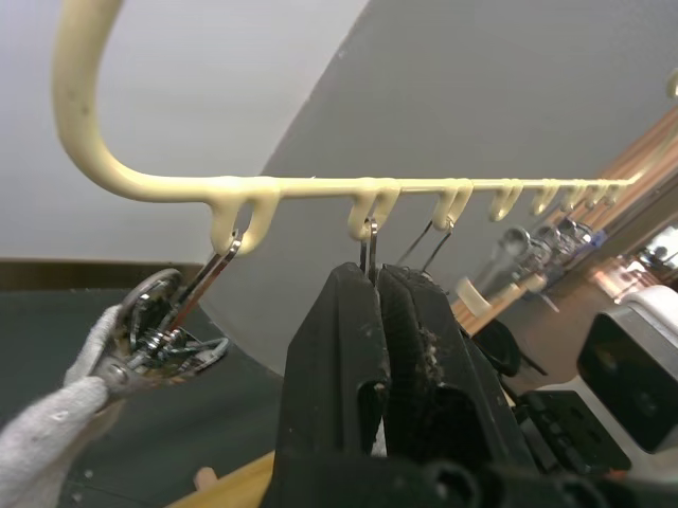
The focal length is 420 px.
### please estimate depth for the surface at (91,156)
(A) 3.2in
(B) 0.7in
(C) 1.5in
(A)

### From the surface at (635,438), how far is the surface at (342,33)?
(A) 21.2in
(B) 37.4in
(B)

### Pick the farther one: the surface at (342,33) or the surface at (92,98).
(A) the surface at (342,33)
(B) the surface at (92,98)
(A)

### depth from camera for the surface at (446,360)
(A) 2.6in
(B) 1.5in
(A)

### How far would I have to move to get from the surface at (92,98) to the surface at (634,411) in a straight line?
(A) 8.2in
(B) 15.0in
(A)

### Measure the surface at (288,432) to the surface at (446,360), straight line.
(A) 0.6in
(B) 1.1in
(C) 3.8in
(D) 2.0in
(B)

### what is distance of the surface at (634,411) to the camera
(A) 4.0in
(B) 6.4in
(B)

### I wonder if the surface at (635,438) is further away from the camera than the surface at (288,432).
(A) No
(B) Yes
(B)

